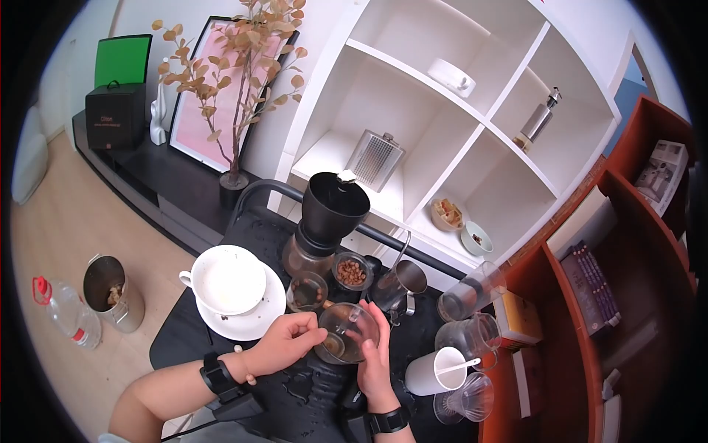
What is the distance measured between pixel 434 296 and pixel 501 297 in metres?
0.303

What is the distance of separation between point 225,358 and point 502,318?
751 millimetres

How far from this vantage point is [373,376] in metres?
0.231

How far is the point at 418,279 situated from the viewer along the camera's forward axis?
40.3cm

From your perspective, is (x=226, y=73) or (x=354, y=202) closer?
(x=354, y=202)

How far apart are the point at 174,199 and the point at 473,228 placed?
4.002 feet

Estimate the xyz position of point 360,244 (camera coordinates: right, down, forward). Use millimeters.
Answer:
(5, 106, 1008)

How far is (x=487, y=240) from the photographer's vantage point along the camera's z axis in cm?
71.1

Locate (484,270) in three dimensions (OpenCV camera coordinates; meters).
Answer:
(0.421, 0.165, 0.665)

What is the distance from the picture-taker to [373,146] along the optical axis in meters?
0.594

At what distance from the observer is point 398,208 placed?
0.676 m

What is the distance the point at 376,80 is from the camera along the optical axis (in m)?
0.736

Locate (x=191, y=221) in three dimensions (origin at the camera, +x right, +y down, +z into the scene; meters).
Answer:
(-0.689, 0.002, 0.749)

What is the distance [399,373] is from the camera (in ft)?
1.091

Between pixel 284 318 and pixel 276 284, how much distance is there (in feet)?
0.374

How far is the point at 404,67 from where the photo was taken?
379mm

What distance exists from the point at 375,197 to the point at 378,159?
0.117 meters

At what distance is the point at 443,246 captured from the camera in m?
0.668

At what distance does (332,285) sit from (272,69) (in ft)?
2.199
